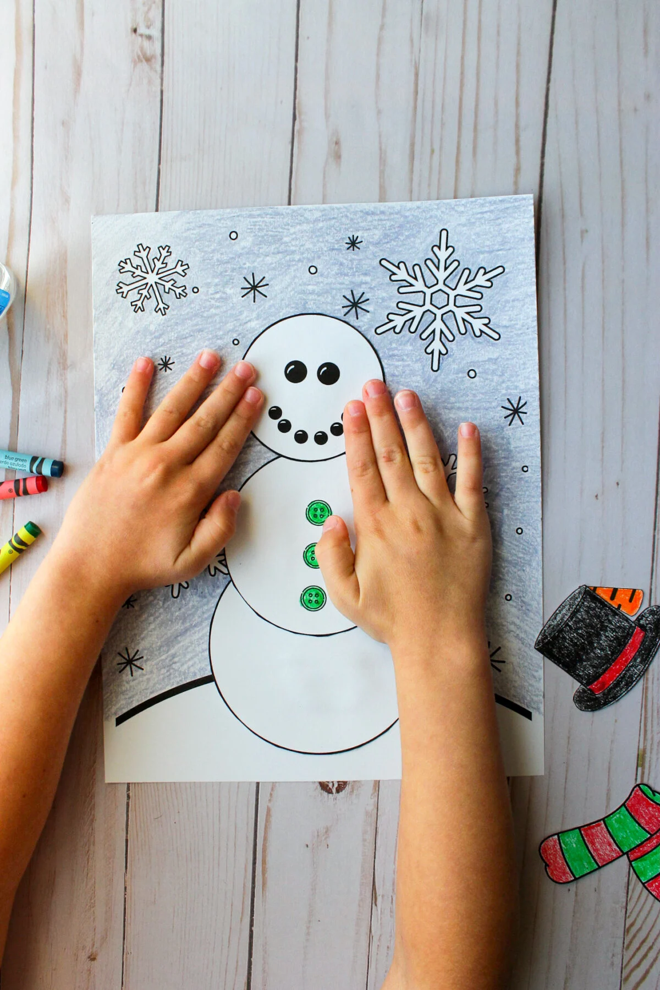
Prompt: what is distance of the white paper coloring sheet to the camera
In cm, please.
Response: 43.0

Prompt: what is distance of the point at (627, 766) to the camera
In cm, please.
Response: 42.7

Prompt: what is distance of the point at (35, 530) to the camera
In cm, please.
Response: 43.7

